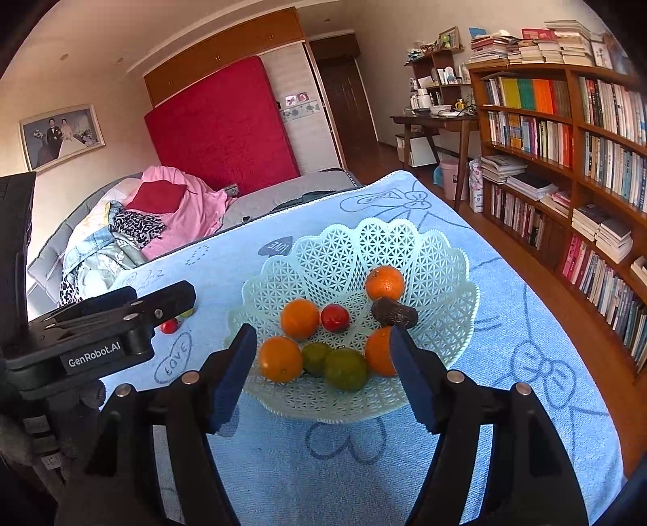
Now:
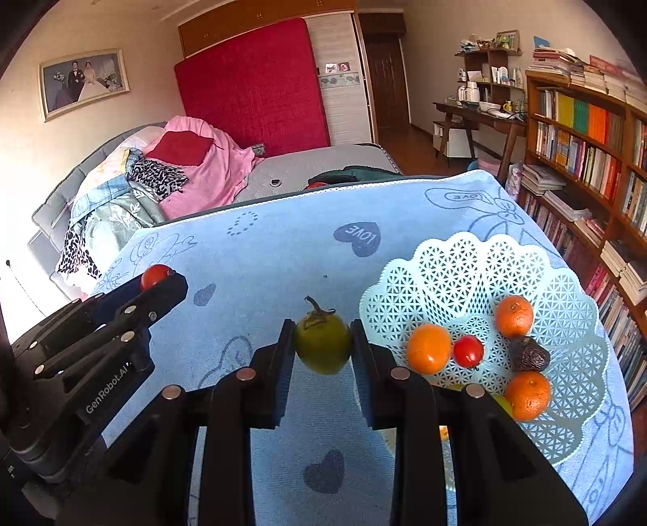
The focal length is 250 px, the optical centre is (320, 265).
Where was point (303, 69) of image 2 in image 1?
[265, 105]
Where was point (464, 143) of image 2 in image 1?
[427, 150]
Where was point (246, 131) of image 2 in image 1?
[219, 173]
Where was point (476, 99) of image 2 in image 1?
[428, 105]
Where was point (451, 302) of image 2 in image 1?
[333, 284]
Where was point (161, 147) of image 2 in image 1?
[139, 198]
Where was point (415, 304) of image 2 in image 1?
[298, 289]
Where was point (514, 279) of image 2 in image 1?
[389, 254]
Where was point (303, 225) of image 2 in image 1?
[239, 248]
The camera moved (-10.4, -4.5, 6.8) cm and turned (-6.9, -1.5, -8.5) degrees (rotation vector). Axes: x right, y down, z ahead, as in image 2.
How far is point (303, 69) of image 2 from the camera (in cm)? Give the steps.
Match in image 1: (265, 105)
Lens distortion: too large to triangulate
Depth by eye ≈ 215.9 cm
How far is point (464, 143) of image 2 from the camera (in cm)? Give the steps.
Match in image 1: (427, 150)
Lens distortion: too large to triangulate
Depth by eye ≈ 212.0 cm
